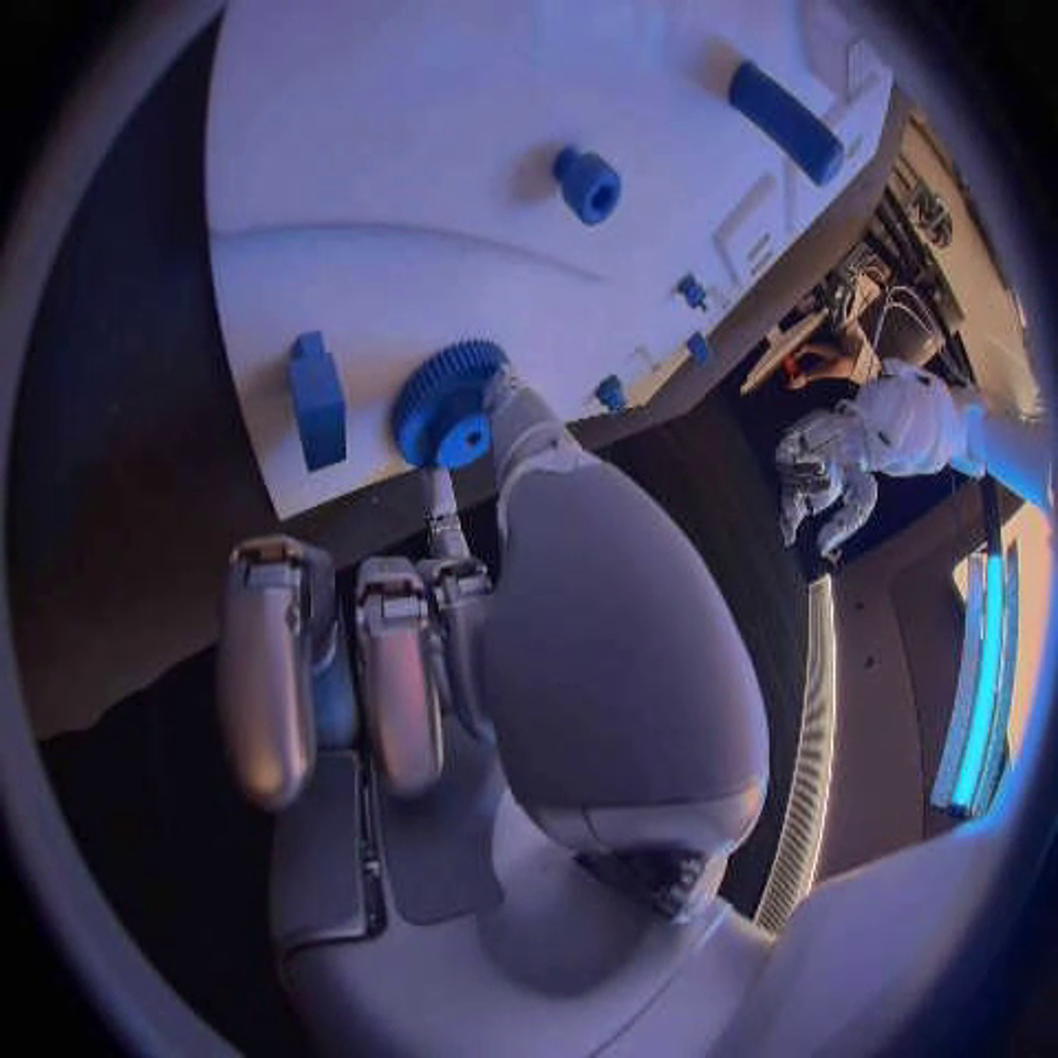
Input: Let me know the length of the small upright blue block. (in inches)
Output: 1.3 inches
